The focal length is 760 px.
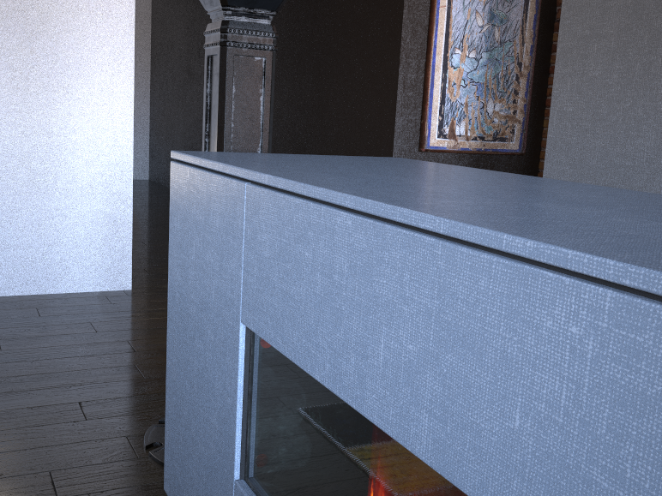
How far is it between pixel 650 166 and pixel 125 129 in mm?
2443

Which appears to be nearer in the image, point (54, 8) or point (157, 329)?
point (157, 329)

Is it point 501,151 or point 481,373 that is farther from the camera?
point 501,151

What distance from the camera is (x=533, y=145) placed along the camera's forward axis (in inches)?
193

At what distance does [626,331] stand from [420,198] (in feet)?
1.40

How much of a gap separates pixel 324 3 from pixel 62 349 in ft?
10.6

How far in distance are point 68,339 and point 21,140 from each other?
1081mm

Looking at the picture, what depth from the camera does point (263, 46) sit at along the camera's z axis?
76.5 inches

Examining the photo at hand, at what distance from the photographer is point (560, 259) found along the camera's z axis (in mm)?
640

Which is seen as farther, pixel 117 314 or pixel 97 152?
pixel 97 152

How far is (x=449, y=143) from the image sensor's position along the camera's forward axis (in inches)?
179

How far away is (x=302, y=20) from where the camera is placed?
5498 millimetres

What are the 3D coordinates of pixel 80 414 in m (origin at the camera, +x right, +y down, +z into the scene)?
(-0.77, 0.51, 2.30)

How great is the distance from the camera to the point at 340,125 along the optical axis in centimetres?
503

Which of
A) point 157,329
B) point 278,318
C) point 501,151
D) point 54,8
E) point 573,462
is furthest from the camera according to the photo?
point 501,151

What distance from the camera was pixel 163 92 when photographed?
353 inches

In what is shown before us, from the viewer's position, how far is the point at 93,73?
11.9ft

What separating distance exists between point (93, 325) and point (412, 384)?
264cm

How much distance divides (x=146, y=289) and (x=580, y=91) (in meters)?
2.38

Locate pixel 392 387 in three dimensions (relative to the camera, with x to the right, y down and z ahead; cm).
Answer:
(7, 16, 88)

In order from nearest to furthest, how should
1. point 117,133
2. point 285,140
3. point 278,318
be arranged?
point 278,318, point 117,133, point 285,140

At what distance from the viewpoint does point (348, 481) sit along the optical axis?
1.03m

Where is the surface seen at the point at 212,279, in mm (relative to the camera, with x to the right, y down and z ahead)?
(-230, 62, 1469)
